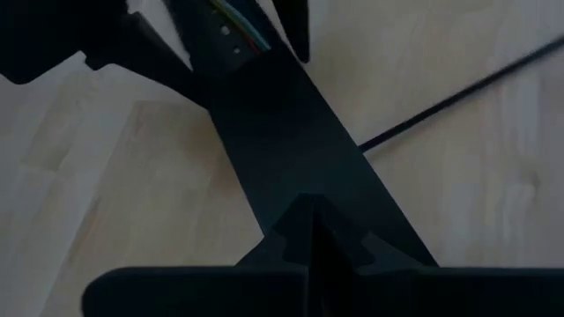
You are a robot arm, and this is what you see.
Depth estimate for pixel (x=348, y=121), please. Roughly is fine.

0.17 meters

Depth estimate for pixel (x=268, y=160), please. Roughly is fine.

0.13 meters

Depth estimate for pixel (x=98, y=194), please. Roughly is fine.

0.20 meters

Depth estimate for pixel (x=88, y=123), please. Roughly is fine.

0.22 meters

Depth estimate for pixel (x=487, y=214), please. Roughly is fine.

0.13 meters

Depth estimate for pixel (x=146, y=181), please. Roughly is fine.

0.19 meters

